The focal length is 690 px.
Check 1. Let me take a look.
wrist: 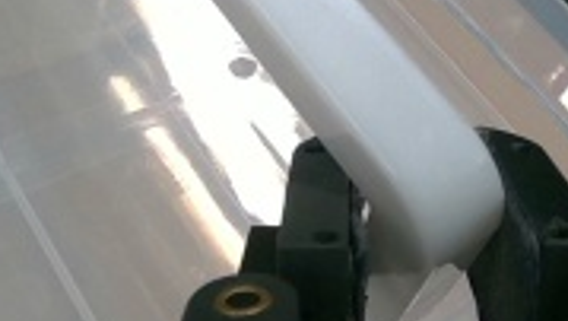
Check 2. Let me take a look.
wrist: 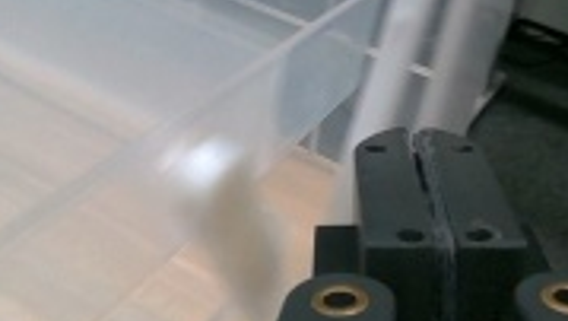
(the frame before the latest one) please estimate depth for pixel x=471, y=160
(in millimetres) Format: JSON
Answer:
{"value_mm": 92}
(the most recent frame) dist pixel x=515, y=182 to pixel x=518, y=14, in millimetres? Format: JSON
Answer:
{"value_mm": 378}
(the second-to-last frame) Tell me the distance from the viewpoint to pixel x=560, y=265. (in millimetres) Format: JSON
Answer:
{"value_mm": 73}
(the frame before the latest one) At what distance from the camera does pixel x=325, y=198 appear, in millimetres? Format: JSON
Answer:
{"value_mm": 88}
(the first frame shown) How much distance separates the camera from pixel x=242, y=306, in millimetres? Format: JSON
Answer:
{"value_mm": 73}
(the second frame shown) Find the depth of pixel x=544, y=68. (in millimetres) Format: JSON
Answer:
{"value_mm": 1730}
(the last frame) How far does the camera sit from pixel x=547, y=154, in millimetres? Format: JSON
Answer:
{"value_mm": 1449}
